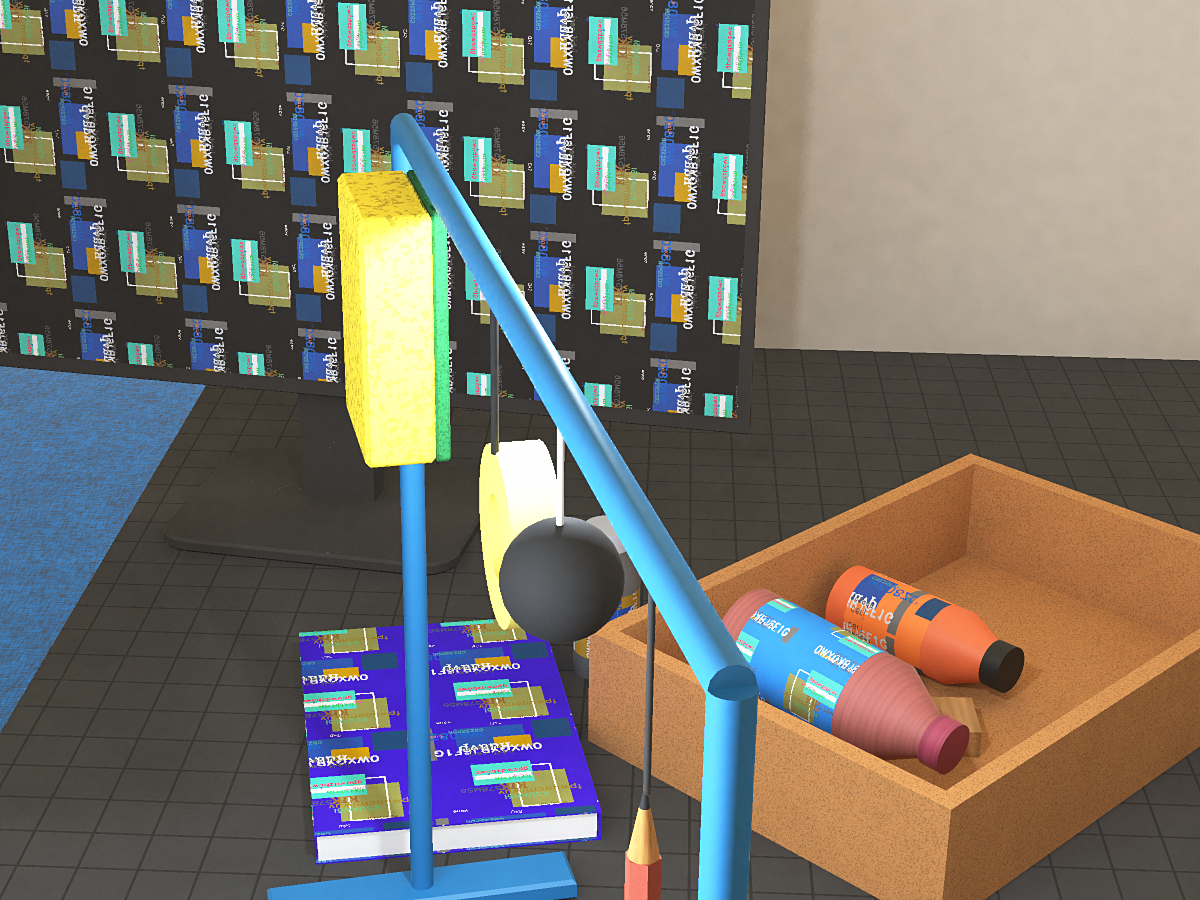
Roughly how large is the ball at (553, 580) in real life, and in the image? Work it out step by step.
Physical span ≈ 3.9 cm
Edges: (499, 580), (623, 580)
Span in the image = 623 - 499 = 124 px
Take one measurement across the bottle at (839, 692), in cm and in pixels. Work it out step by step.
Physical span ≈ 5.5 cm
Edges: (821, 728), (866, 641)
Span in the image = √((866 - 821)² + (728 - 641)²) = 98 px
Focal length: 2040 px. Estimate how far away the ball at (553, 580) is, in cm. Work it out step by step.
Depth = focal length · physical span / span in the image = 2040 · 3.9 / 124 = 64.2 cm
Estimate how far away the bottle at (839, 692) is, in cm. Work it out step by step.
Depth = focal length · physical span / span in the image = 2040 · 5.5 / 98 = 114.5 cm
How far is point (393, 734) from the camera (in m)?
1.199
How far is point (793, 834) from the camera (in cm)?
112.3
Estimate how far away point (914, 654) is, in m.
1.282
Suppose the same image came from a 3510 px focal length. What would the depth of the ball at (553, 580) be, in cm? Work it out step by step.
Depth = focal length · physical span / span in the image = 3510 · 3.9 / 124 = 110.4 cm
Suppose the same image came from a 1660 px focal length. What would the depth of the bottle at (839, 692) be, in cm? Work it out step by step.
Depth = focal length · physical span / span in the image = 1660 · 5.5 / 98 = 93.2 cm
